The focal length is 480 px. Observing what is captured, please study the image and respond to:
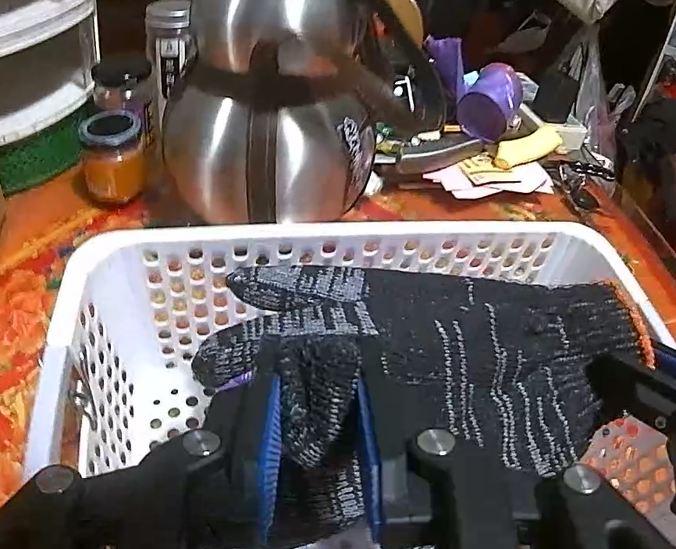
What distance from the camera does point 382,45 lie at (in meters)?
0.298

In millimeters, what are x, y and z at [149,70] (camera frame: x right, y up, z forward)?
(-174, 186, 391)

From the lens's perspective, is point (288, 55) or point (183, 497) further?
point (288, 55)

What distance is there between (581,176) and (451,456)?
575 millimetres

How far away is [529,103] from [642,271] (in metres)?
0.291

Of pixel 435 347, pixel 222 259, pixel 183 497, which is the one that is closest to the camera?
pixel 183 497

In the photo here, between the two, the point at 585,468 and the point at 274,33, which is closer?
the point at 585,468

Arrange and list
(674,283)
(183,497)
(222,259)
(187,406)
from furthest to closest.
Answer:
(674,283)
(187,406)
(222,259)
(183,497)

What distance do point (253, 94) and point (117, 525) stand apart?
267 mm

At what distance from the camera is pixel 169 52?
0.397 meters

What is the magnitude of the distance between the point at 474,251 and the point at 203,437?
0.715 ft

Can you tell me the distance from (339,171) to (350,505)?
23.4 centimetres

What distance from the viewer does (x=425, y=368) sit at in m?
0.149

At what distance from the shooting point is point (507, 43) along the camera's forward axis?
32.25 inches

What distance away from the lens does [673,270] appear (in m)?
0.461

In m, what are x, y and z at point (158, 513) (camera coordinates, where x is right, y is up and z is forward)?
(-0.027, -0.038, 0.064)

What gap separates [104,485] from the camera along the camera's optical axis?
7.1 centimetres

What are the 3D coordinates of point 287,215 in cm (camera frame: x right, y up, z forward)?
(-3.3, 3.9, 31.2)

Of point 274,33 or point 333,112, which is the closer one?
point 274,33

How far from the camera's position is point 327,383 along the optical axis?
111 millimetres

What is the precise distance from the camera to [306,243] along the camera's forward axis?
0.241 m

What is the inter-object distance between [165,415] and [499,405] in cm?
20.1

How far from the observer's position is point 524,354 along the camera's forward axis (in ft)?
0.537
